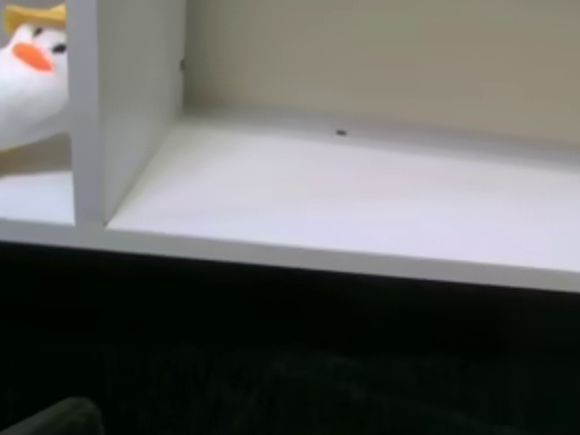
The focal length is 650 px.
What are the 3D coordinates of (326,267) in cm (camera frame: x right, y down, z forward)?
(2.0, 2.5, 32.9)

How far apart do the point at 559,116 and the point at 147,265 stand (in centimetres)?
32.3

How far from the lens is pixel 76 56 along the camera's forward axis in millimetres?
301

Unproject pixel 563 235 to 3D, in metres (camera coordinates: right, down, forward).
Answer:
(0.157, 0.010, 0.354)

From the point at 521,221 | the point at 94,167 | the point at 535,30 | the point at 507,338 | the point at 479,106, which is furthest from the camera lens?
the point at 479,106

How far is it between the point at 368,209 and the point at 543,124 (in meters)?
0.20

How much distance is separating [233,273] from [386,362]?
0.14 m

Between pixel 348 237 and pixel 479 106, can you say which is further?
pixel 479 106

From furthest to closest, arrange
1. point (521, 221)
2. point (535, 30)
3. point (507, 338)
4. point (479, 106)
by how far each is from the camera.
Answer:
point (479, 106) → point (535, 30) → point (507, 338) → point (521, 221)

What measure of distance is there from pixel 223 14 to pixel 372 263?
0.776ft

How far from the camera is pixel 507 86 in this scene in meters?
0.47

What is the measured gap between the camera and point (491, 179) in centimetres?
41.9

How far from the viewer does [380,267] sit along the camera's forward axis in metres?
0.33

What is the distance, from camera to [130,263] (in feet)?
1.57

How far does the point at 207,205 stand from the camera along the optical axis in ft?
1.16

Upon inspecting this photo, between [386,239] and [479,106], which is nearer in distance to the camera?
[386,239]

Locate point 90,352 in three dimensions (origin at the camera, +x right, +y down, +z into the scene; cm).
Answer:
(-10.9, 7.6, 39.2)

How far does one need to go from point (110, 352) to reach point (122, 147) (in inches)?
4.78

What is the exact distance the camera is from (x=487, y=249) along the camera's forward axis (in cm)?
33.3

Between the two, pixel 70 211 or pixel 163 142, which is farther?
pixel 163 142

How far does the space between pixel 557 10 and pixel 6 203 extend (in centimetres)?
36.7

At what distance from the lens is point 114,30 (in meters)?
0.32

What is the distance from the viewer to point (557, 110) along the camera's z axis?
47.5cm
